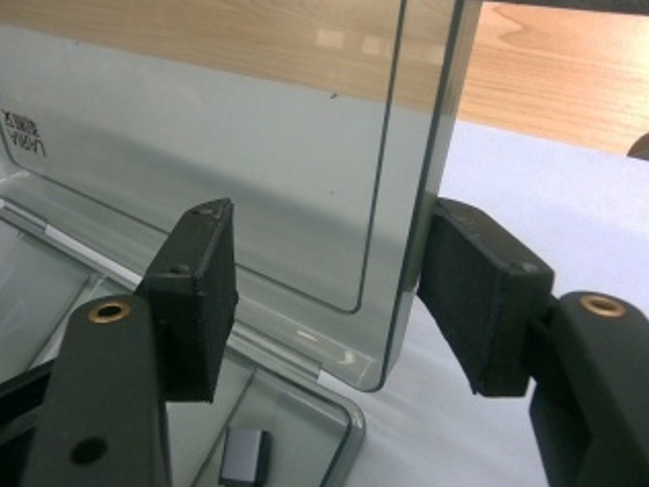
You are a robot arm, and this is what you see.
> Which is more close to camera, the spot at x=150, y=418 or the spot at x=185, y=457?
the spot at x=150, y=418
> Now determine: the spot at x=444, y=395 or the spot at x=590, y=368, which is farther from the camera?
the spot at x=444, y=395
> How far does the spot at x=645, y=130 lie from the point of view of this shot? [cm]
roughly 19.9 cm
